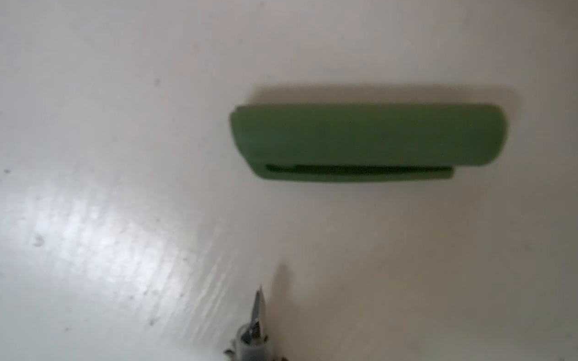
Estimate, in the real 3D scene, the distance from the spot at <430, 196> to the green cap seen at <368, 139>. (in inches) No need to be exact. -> 1in
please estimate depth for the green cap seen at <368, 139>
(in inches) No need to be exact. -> About 3in from the camera.
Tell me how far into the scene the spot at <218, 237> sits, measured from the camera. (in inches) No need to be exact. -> It's about 3in away.
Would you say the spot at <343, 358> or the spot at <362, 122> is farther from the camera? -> the spot at <343, 358>
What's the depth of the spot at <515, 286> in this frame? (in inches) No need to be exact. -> Around 4in.
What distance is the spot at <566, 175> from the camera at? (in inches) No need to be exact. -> The camera is 3in from the spot at <566, 175>.
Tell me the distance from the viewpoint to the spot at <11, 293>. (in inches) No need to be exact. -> The spot at <11, 293> sits about 3in away.
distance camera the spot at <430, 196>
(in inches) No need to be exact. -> It's 3in away.
